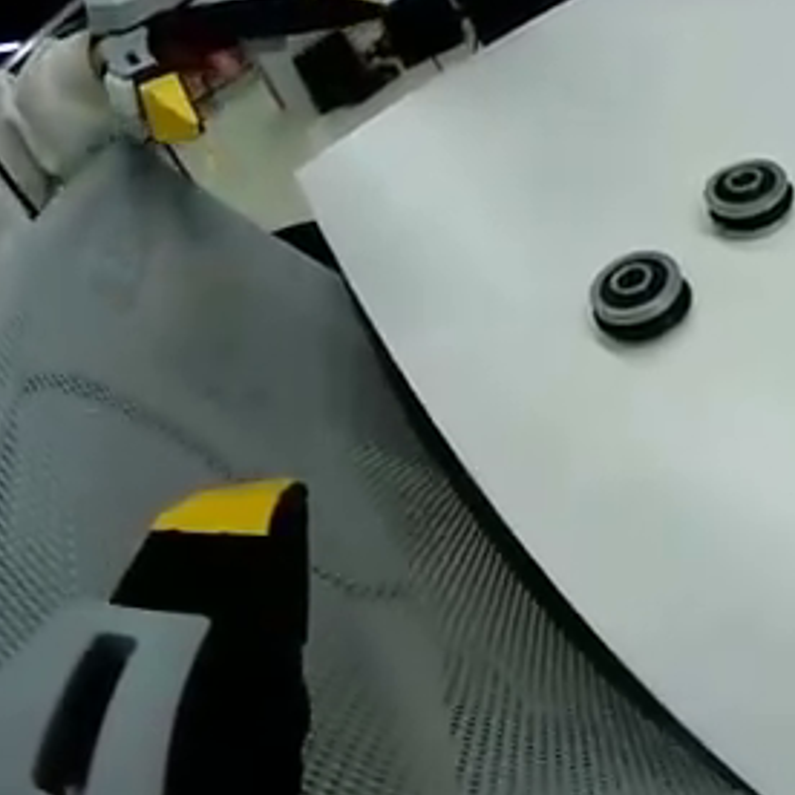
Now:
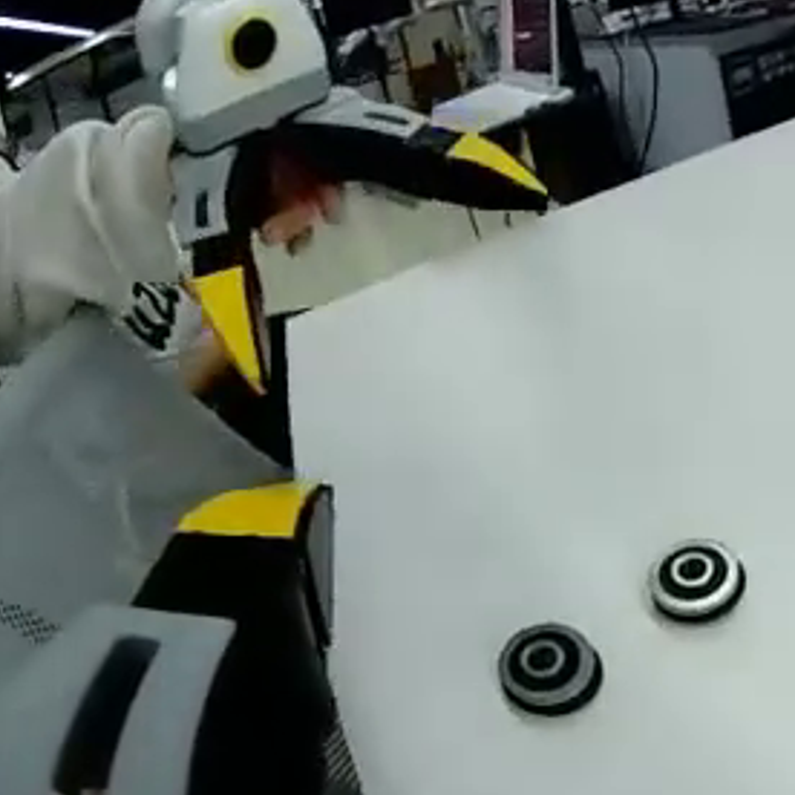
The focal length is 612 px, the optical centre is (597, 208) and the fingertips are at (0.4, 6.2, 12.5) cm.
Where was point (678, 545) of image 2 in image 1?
[727, 167]
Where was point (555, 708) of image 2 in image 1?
[647, 327]
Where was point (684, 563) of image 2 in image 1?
[736, 176]
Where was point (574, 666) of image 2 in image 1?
[662, 280]
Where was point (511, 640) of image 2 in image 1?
[600, 272]
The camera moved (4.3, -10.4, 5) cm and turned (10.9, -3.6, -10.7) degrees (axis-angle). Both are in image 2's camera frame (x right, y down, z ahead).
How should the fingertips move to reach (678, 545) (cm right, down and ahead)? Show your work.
In image 1: (727, 167)
Lens distortion: too large to triangulate
Estimated depth ≈ 25.0 cm
Right of the camera ≈ 3.7 cm
Down from the camera ≈ 15.6 cm
From the fingertips = (right, down, depth) - fingertips = (3.7, 15.6, 25.0) - (0.4, 6.2, 12.5) = (3.3, 9.4, 12.5) cm
Is that point where the fingertips would close? no
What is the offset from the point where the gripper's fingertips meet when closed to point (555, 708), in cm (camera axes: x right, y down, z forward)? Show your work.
In image 1: (647, 327)
Lens distortion: too large to triangulate
Estimated depth ≈ 18.6 cm
Right of the camera ≈ -1.7 cm
Down from the camera ≈ 20.3 cm
From the fingertips = (right, down, depth) - fingertips = (-1.7, 20.3, 18.6) - (0.4, 6.2, 12.5) = (-2.1, 14.1, 6.1) cm
Is that point where the fingertips would close? no
